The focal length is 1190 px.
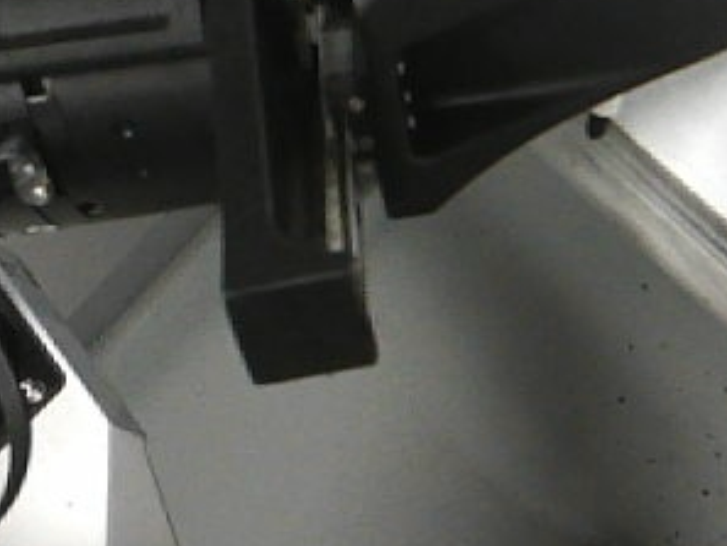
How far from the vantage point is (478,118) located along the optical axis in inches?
8.70

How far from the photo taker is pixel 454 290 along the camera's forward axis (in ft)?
4.359

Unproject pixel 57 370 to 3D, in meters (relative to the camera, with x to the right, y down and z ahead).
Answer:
(-0.116, 0.038, 0.480)

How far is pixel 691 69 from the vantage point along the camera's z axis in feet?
0.836

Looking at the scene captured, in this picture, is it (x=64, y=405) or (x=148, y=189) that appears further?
(x=64, y=405)

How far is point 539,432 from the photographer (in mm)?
1226

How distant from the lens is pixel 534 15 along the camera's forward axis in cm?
21.4

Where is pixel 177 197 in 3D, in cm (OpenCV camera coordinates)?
(-3.3, -1.4, 22.6)

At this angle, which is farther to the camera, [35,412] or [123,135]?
[35,412]

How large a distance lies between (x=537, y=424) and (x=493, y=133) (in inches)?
40.77

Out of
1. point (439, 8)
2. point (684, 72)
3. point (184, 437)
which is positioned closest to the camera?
point (439, 8)

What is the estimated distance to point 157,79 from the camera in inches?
8.22

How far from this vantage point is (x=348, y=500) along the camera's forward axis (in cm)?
130.5

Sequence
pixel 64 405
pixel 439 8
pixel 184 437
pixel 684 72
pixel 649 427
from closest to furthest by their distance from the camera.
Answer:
pixel 439 8
pixel 684 72
pixel 64 405
pixel 649 427
pixel 184 437

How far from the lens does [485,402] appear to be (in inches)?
49.84

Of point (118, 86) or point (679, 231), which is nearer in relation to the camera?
point (118, 86)

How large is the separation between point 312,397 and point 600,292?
1.161ft

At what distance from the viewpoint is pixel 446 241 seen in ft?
4.438

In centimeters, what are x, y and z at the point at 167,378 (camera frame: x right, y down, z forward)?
(-23.0, 12.6, 146.9)

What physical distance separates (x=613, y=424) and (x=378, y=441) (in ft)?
0.878

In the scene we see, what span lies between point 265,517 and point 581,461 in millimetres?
369

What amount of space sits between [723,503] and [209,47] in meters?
1.025

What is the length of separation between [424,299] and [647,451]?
0.316 meters
